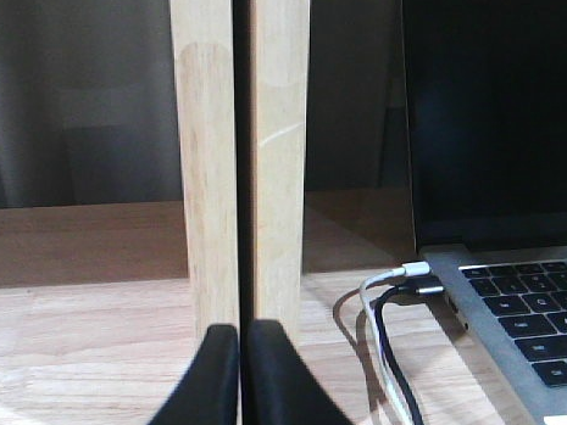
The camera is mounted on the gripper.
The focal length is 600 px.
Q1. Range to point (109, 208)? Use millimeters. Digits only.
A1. 507

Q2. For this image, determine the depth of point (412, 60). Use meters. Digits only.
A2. 0.429

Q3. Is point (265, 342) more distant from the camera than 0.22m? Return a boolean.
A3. false

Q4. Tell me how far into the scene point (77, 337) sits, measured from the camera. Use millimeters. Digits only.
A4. 359

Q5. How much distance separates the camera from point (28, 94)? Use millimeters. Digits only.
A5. 559

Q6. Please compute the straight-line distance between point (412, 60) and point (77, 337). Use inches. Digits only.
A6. 11.5

